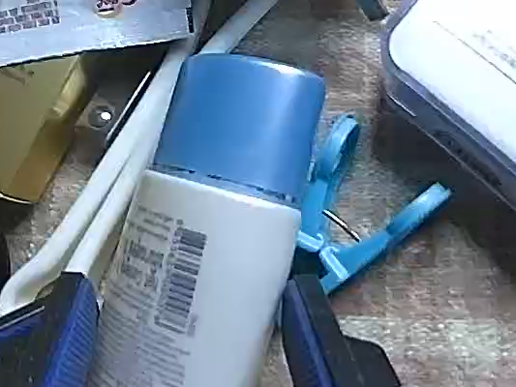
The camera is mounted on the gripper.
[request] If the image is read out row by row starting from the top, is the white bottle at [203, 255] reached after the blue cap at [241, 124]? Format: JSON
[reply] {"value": "yes"}
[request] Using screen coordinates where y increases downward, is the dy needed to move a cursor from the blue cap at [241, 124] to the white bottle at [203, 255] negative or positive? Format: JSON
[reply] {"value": "positive"}
